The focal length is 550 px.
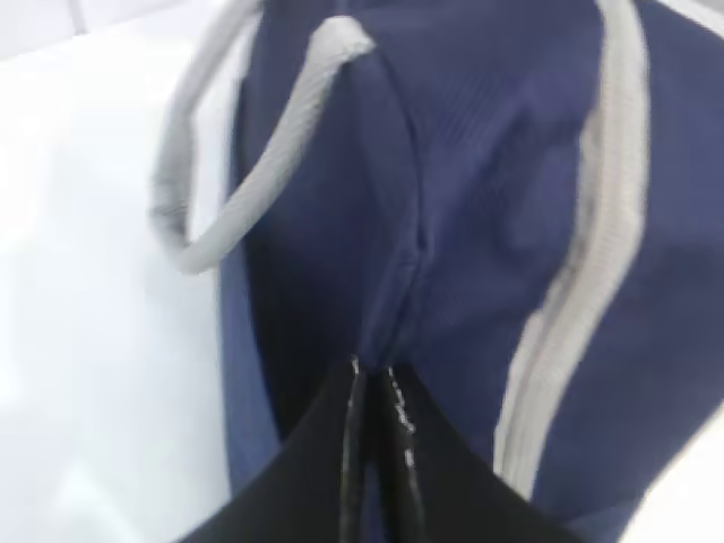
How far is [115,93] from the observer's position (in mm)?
412

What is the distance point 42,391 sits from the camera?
0.907 ft

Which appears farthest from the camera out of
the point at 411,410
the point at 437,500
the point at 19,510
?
the point at 19,510

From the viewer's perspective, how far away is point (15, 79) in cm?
40.8

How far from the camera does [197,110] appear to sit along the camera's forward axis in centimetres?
41.3

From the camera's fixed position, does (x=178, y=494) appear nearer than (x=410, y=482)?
No

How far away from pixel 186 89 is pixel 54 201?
0.12 metres

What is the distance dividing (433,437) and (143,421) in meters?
0.23

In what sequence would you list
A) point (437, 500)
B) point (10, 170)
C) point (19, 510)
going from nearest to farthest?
point (437, 500) → point (19, 510) → point (10, 170)

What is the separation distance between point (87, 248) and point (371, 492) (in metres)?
0.28

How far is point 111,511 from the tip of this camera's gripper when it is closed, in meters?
0.19

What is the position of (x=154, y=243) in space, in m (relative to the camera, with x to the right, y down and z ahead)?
(-0.125, -0.006, 0.337)

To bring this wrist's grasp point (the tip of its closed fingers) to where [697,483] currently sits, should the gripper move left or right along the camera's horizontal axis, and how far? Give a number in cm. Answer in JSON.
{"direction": "right", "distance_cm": 17.2}

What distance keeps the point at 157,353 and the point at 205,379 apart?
30 millimetres

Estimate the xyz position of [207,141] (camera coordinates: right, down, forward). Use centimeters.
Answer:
(-10.9, -7.9, 39.5)

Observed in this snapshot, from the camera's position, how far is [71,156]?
0.37 metres

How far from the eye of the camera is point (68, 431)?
10.50 inches

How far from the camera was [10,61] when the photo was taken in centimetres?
41.9

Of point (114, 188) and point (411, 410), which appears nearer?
point (411, 410)

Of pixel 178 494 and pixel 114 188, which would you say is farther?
pixel 114 188

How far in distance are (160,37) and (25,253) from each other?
226 millimetres

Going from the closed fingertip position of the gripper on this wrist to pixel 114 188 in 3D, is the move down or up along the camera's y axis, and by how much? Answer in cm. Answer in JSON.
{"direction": "up", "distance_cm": 7.7}

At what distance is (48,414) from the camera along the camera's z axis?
27.0 centimetres

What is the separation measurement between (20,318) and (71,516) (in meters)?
0.11

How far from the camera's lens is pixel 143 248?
13.13 inches

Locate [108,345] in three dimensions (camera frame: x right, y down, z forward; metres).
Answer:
(-0.134, 0.049, 0.295)

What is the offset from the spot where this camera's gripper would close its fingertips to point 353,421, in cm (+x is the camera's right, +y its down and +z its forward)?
(-0.4, -0.8, -3.0)
